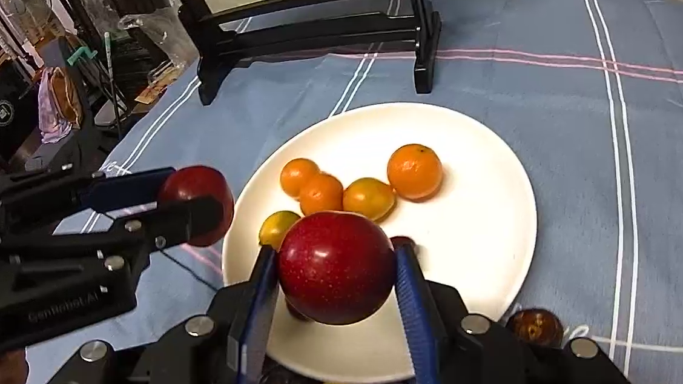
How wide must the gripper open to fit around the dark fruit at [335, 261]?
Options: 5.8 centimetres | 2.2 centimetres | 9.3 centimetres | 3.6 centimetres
3.6 centimetres
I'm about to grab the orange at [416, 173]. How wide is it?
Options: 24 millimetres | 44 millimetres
44 millimetres
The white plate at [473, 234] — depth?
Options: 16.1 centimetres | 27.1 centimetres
27.1 centimetres
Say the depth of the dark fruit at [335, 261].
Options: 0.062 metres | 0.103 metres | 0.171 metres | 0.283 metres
0.103 metres
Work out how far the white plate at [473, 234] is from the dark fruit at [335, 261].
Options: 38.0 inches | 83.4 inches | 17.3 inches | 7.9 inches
7.9 inches
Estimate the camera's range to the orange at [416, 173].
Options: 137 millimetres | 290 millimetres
290 millimetres
